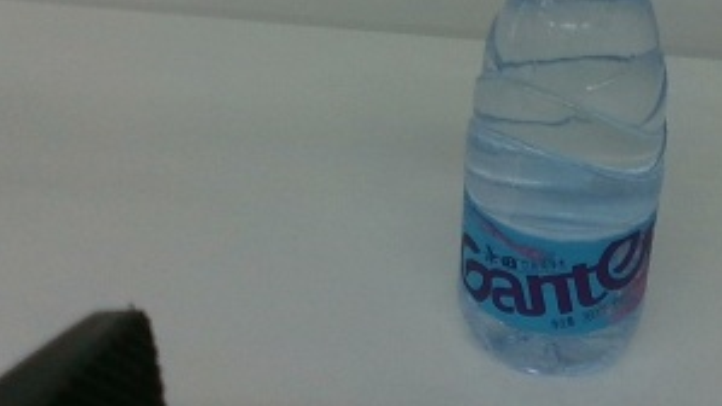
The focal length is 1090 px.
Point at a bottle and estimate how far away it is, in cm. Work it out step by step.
Pixel: (566, 126)
Edge pixels: (473, 115), (666, 129)
Apparent size = √((666 - 473)² + (129 - 115)²) = 194 px
Physical size ≈ 6.1 cm
Depth = focal length × physical size / apparent size = 1090 × 6.1 / 194 = 34.3 cm
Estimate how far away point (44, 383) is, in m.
0.103
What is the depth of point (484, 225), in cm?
35.1
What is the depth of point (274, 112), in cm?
52.3
